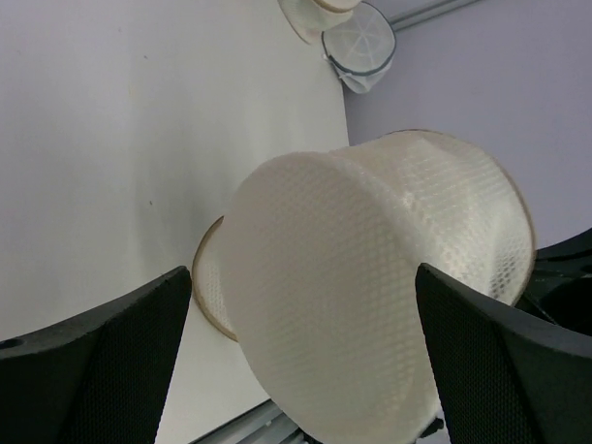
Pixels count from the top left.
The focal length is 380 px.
[request] Guess how far the spot at pixel (153, 267) is from the lens.
A. 138.5 cm
B. 66.6 cm
C. 32.0 cm
[reply] C.
[request] Guess how far the spot at pixel (53, 73) is from the lens.
A. 4.0 cm
B. 27.0 cm
C. 14.2 cm
D. 7.5 cm
[reply] B.
[request] Guess how far the spot at pixel (402, 106) is from the lens.
A. 185.5 cm
B. 41.0 cm
C. 87.3 cm
D. 19.3 cm
[reply] C.
[request] Guess how far the spot at pixel (62, 143) is from the lens.
A. 14.3 cm
B. 7.6 cm
C. 26.8 cm
D. 4.1 cm
[reply] C.
[request] Guess how far the spot at pixel (575, 419) is from the lens.
A. 3.3 cm
B. 20.7 cm
C. 6.1 cm
D. 11.2 cm
[reply] C.
